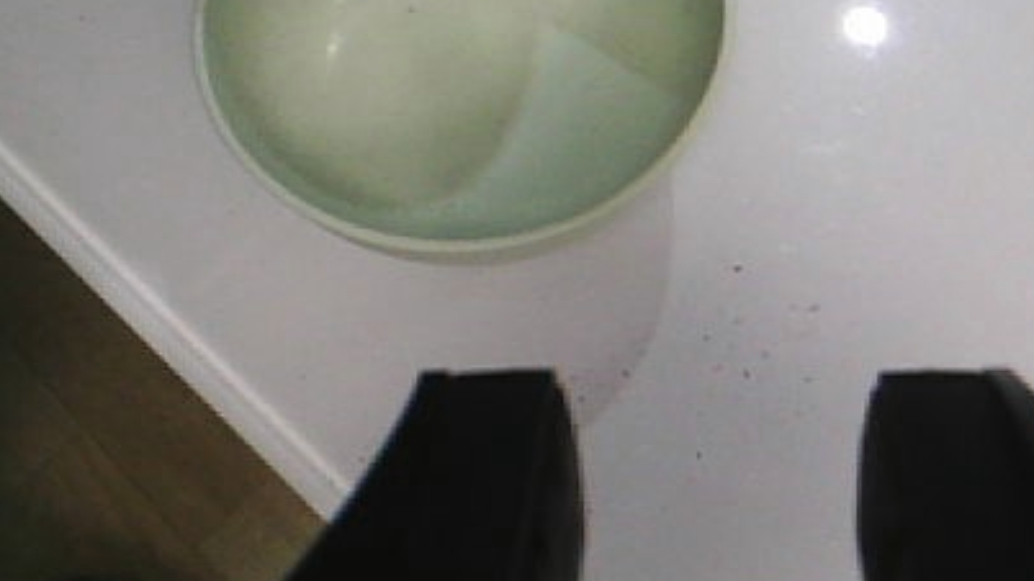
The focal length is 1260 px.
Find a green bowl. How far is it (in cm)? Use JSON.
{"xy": [466, 3], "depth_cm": 37.2}
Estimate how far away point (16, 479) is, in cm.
108.2
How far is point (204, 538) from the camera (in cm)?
106.2
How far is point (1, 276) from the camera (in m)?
1.161
